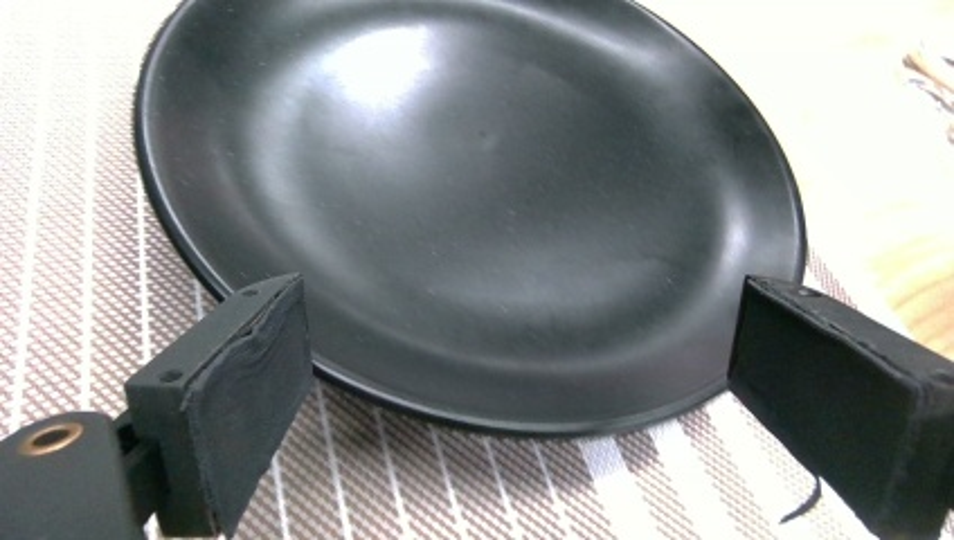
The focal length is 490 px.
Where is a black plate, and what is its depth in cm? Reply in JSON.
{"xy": [498, 160], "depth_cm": 17.8}
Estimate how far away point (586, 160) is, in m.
0.188
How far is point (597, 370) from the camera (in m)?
0.130
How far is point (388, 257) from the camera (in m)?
0.145
